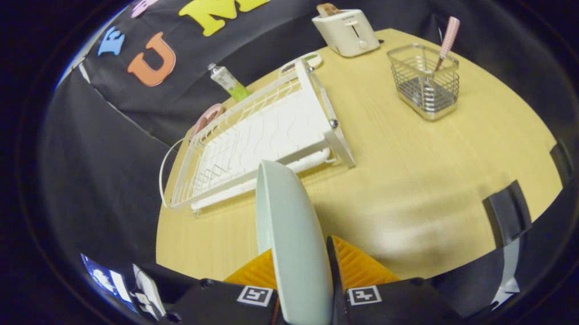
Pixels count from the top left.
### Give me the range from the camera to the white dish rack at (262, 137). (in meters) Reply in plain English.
Seen from the camera, the white dish rack at (262, 137) lies at a depth of 0.39 m.

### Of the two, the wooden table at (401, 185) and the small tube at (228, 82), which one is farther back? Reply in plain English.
Ranking the wooden table at (401, 185) and the small tube at (228, 82) by depth, the farther comes out as the small tube.

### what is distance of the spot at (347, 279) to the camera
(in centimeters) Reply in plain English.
The camera is separated from the spot at (347, 279) by 7 cm.

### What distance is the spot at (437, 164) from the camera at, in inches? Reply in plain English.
The spot at (437, 164) lies at roughly 6 in from the camera.

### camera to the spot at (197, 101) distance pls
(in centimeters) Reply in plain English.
Relative to the camera, the spot at (197, 101) sits at a depth of 86 cm.

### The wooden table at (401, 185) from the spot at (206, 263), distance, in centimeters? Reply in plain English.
The distance of the wooden table at (401, 185) from the spot at (206, 263) is about 39 cm.

